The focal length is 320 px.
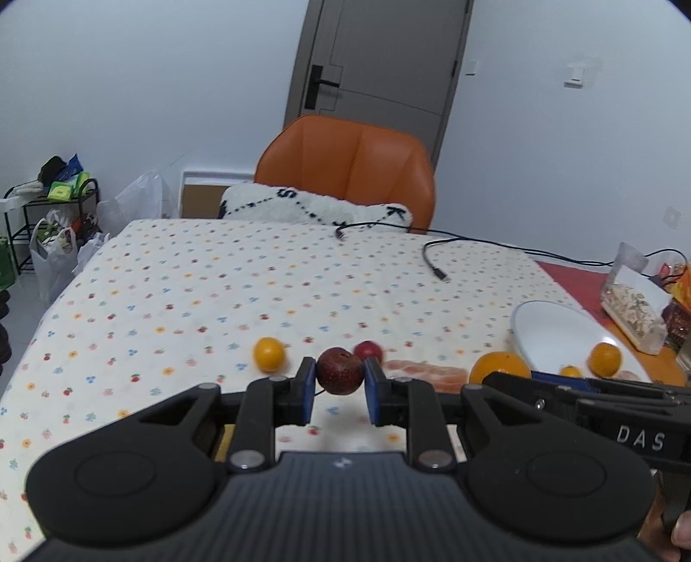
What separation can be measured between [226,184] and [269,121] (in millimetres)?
382

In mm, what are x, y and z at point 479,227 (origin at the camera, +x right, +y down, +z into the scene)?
(642, -289, 1400)

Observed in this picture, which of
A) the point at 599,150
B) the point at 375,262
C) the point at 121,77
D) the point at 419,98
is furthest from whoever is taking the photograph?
the point at 419,98

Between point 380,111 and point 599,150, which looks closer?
point 599,150

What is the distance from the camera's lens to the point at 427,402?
0.088 m

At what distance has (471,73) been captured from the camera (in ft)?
4.395

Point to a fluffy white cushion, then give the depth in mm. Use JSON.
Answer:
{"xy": [311, 207], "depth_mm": 762}

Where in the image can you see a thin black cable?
(440, 274)

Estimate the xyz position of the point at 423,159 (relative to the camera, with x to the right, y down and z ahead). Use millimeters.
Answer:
(217, -347, 792)

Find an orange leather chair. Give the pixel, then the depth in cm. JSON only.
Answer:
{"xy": [346, 164], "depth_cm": 84.5}

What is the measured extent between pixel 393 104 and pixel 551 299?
4.788 ft

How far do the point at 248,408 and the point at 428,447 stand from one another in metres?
0.049

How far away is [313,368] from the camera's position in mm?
139

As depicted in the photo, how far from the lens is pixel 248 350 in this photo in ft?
0.784

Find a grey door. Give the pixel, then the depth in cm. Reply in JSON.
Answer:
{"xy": [380, 64], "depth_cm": 135.5}

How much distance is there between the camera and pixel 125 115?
3.841 ft

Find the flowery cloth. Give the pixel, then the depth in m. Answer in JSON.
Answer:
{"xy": [194, 280], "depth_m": 0.302}

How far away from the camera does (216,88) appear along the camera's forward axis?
125.4 centimetres

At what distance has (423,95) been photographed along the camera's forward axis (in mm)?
1493

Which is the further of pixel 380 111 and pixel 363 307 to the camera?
pixel 380 111

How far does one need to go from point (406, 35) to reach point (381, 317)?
1701 mm

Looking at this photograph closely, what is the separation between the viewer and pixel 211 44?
1.114 metres
